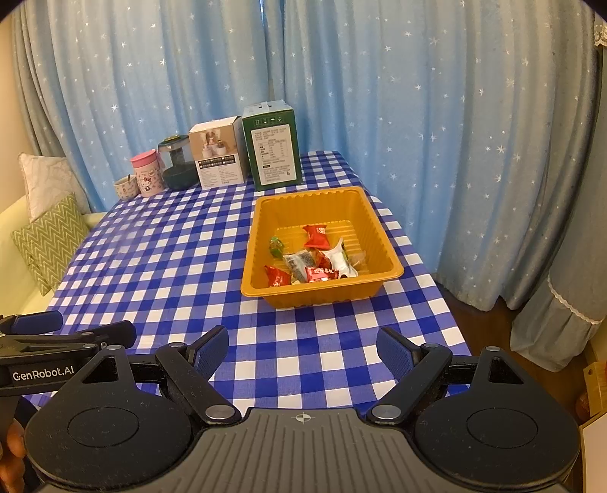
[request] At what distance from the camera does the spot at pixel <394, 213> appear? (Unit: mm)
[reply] Its depth is about 1086 millimeters.
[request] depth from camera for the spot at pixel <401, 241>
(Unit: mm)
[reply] About 504 millimeters from the camera.
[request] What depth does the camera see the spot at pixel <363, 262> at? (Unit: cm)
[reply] Its depth is about 45.5 centimeters.
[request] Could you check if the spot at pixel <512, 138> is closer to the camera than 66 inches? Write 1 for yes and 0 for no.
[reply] 1
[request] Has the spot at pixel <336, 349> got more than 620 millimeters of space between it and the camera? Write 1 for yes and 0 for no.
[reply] 0
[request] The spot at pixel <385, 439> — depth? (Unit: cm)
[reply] Roughly 4.8 centimeters.
